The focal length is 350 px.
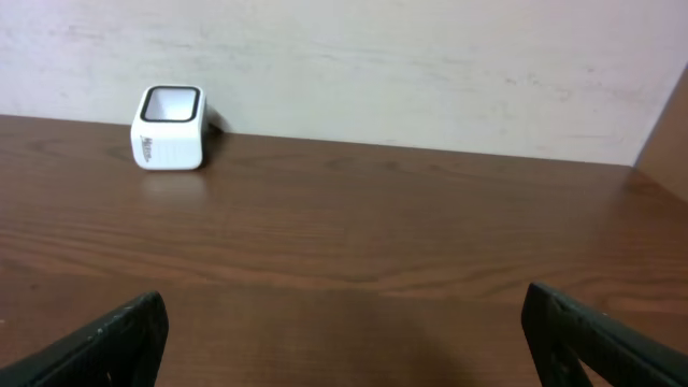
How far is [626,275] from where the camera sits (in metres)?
0.37

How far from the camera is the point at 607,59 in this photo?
54.4cm

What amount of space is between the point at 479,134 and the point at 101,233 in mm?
567

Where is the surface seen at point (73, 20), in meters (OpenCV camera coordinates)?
(-0.405, -0.259, 0.523)

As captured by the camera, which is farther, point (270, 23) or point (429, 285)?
point (270, 23)

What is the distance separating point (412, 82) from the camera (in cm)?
56.2

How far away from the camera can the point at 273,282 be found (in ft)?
1.05

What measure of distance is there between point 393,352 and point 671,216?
0.48 metres

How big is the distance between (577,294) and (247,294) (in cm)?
31.4

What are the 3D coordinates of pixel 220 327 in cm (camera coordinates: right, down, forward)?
(-9.5, 10.7, 27.5)

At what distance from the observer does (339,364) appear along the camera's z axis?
25.5 cm

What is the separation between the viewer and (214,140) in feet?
1.89

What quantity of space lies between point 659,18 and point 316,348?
67.1cm

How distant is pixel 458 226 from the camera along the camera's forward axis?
419mm

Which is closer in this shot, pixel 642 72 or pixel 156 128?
pixel 156 128

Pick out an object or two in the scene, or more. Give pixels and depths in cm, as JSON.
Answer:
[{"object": "pale wall", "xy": [375, 65], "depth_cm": 55.1}, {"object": "scanner", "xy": [168, 128], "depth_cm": 45.2}]

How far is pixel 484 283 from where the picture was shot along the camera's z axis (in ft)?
1.11

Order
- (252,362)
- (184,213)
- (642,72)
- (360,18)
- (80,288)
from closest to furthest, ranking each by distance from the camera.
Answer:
(252,362) → (80,288) → (184,213) → (360,18) → (642,72)
